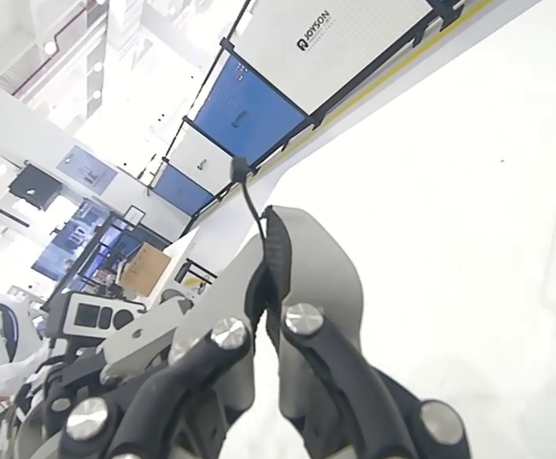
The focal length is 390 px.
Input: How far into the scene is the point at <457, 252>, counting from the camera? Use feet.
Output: about 0.9 feet
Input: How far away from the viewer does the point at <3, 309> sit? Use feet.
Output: about 4.9 feet
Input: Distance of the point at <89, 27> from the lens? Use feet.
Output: about 17.4 feet
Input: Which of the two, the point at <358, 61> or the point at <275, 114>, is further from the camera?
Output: the point at <275, 114>
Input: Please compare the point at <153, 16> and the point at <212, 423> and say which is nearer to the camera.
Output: the point at <212, 423>
